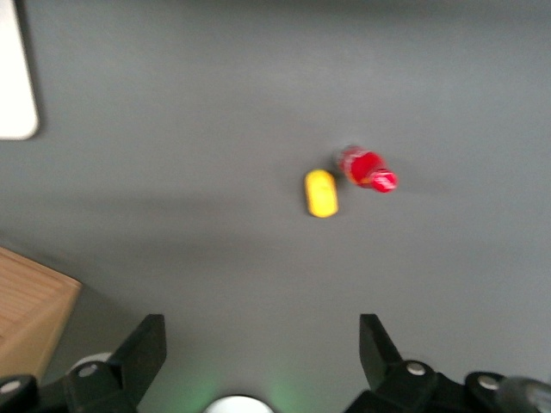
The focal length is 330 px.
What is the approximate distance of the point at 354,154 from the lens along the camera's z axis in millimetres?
477

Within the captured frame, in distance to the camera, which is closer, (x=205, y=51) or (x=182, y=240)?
(x=205, y=51)

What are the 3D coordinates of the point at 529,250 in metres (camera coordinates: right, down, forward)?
(0.474, 0.083, 0.622)

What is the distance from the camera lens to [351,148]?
531mm

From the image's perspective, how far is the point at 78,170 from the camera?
55.5cm

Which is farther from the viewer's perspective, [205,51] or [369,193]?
[369,193]

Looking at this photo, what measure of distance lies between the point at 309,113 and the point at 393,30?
7.00 inches

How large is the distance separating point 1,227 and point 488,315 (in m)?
0.932

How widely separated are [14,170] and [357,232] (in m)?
0.599

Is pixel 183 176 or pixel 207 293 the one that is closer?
pixel 183 176

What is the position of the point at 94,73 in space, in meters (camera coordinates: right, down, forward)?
(-0.289, -0.209, 0.514)

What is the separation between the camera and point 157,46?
1.658 feet

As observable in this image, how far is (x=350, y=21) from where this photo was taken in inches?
19.84

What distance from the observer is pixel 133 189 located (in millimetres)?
567

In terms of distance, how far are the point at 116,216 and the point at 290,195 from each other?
307 mm

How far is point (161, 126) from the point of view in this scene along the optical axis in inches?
21.22

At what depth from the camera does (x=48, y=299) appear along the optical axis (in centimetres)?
54.2
